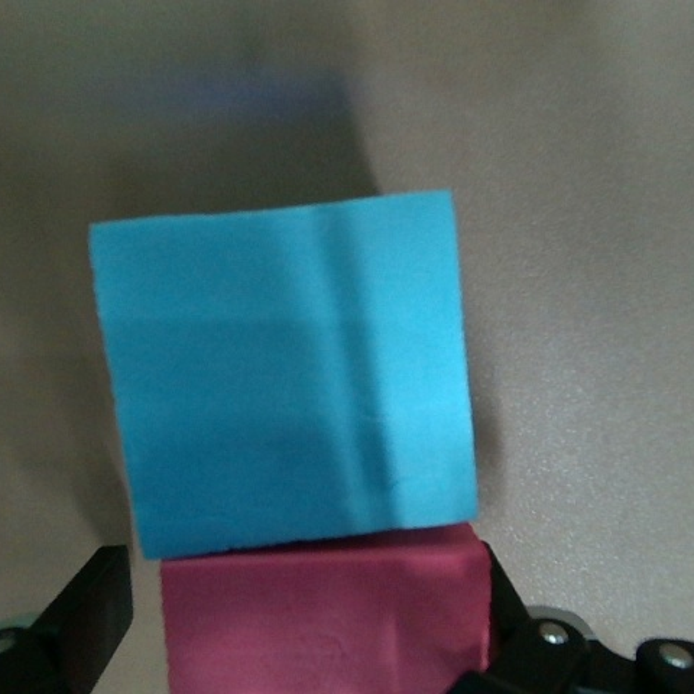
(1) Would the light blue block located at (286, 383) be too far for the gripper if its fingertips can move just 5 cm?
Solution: yes
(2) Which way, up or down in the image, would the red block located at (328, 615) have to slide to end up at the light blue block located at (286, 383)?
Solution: up
